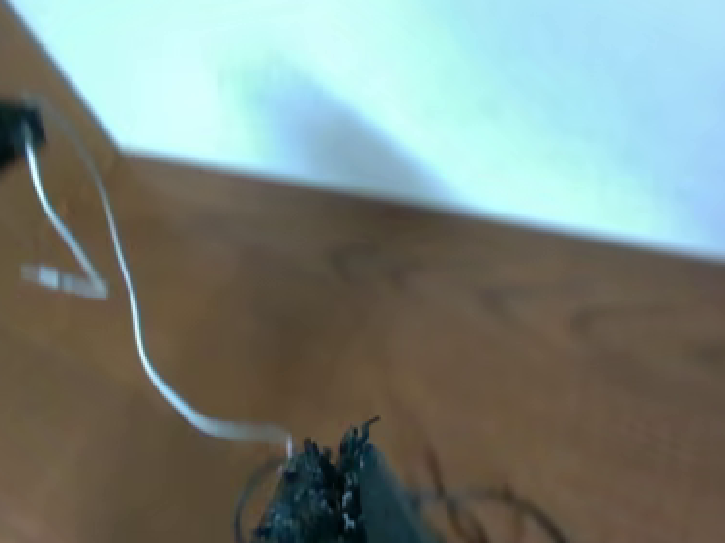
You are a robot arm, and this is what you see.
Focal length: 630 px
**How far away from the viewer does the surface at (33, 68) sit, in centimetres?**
The z-distance from the camera to the surface at (33, 68) is 90.3 centimetres.

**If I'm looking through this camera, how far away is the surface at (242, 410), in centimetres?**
From where the picture was taken, the surface at (242, 410) is about 66.4 centimetres away.

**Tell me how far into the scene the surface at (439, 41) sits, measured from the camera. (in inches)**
The estimated depth of the surface at (439, 41) from the camera is 22.2 inches.

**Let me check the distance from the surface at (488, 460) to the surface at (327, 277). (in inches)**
In the real scene, the surface at (488, 460) and the surface at (327, 277) are separated by 11.3 inches, point to point.

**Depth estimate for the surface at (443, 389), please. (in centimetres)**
Relative to the camera, the surface at (443, 389) sits at a depth of 61.3 centimetres.

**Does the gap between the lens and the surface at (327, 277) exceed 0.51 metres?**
yes

